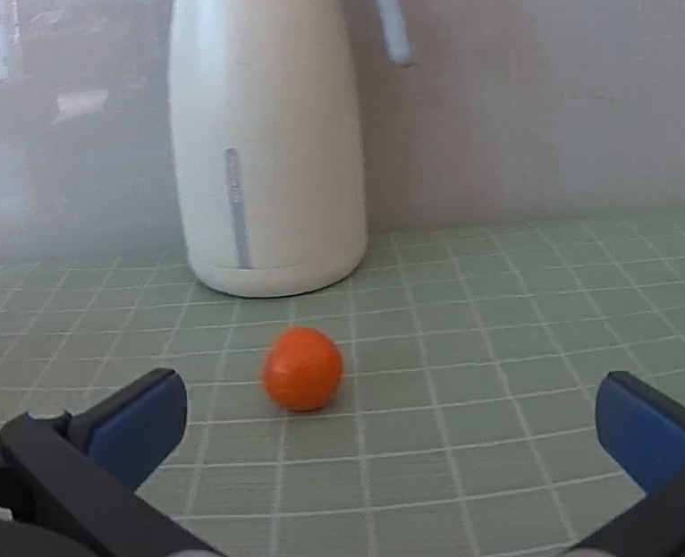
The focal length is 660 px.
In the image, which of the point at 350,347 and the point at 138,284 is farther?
the point at 138,284

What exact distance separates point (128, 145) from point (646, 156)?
0.438 meters

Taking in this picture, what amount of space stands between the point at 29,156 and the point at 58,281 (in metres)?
0.126

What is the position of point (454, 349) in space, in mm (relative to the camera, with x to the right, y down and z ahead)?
(61, 39, 361)

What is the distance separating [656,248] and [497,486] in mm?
277

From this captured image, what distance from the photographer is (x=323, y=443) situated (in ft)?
0.971

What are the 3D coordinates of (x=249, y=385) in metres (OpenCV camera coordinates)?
(-0.048, 0.056, 0.343)

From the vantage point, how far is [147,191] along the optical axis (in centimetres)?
54.0

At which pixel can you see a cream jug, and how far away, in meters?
(269, 112), 0.392 meters

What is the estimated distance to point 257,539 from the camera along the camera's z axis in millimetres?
243

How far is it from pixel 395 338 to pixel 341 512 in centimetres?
14.1

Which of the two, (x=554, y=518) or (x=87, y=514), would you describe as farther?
(x=554, y=518)

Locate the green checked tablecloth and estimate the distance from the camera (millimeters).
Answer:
[587, 329], 364 millimeters

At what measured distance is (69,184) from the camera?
537mm

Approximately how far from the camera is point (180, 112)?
41.4cm

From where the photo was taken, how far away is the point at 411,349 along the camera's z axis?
36.5 centimetres

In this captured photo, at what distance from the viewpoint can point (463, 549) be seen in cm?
22.8

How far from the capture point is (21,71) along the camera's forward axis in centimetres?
50.2

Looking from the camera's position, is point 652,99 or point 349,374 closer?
point 349,374
